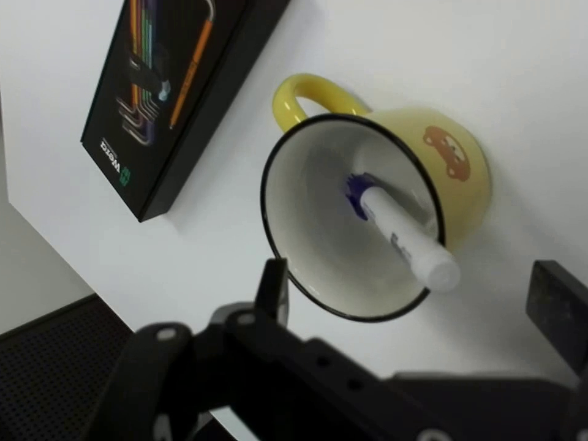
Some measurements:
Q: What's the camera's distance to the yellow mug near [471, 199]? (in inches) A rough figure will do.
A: 8 in.
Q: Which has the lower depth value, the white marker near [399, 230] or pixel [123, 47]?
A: The white marker near [399, 230].
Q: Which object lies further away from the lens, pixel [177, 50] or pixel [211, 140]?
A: Pixel [211, 140].
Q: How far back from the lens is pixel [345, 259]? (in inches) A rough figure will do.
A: 9 in.
